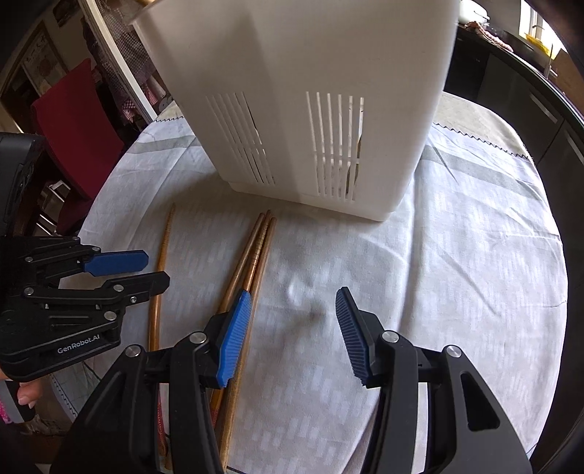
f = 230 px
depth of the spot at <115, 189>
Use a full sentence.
The spot at <115, 189> sits 232mm from the camera.
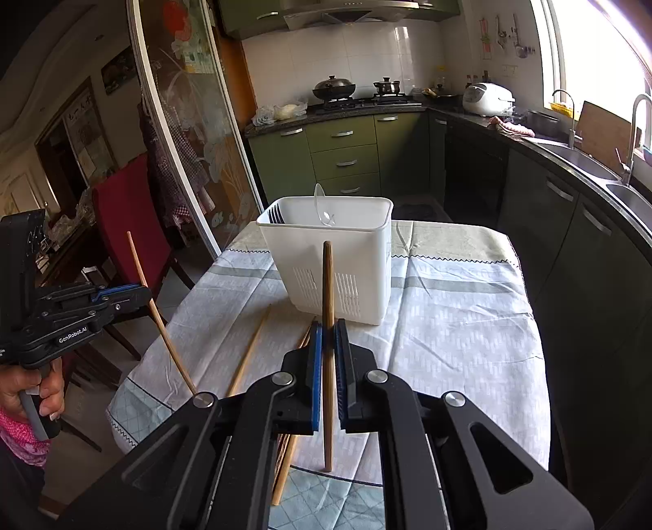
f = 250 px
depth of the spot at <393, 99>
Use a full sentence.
The spot at <393, 99> sits 1521mm from the camera.
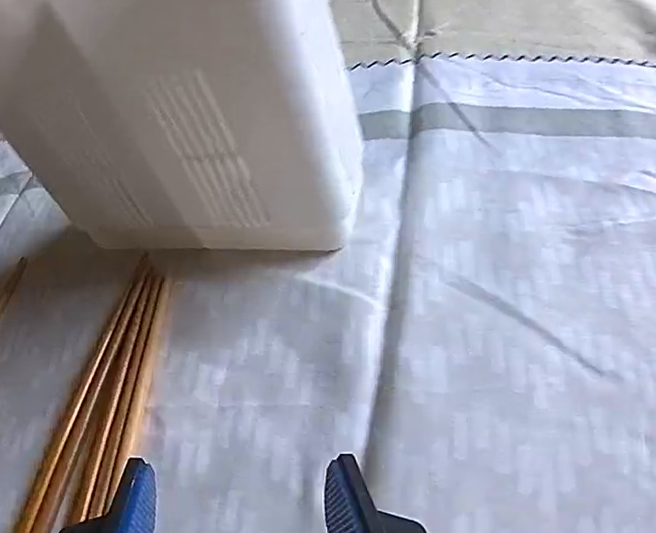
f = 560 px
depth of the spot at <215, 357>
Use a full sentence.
The spot at <215, 357> sits 214mm from the camera.
